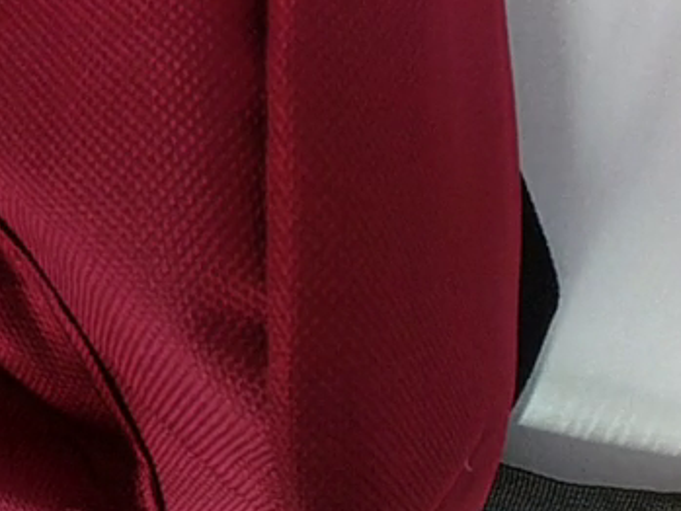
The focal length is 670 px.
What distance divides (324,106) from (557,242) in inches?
4.23

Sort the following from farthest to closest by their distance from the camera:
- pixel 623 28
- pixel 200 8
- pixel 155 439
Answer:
pixel 623 28, pixel 155 439, pixel 200 8

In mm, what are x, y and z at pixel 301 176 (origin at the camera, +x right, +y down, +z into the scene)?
(-5, -9, 79)

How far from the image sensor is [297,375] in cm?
7.8

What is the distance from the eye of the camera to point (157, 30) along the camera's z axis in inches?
3.22

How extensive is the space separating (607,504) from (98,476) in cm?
13.5

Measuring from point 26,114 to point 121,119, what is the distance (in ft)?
0.060

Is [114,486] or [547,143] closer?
[114,486]

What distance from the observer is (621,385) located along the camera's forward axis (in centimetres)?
16.8

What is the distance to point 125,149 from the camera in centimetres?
8.6

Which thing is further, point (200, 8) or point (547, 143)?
point (547, 143)

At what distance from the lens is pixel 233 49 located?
0.082 metres

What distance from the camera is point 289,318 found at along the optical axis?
0.078 meters

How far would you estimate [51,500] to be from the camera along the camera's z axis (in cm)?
11.0

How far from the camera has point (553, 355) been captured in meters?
0.173

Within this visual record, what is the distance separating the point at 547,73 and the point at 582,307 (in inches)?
2.44

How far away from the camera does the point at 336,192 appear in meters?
0.080

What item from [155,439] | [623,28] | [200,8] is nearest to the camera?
[200,8]

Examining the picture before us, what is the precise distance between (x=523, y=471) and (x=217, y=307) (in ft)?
0.410

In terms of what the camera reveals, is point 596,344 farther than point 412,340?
Yes

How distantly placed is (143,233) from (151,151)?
0.036ft

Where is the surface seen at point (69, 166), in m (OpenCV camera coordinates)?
(-0.038, -0.012, 0.089)

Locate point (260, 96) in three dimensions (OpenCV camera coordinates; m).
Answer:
(-0.010, -0.020, 0.083)
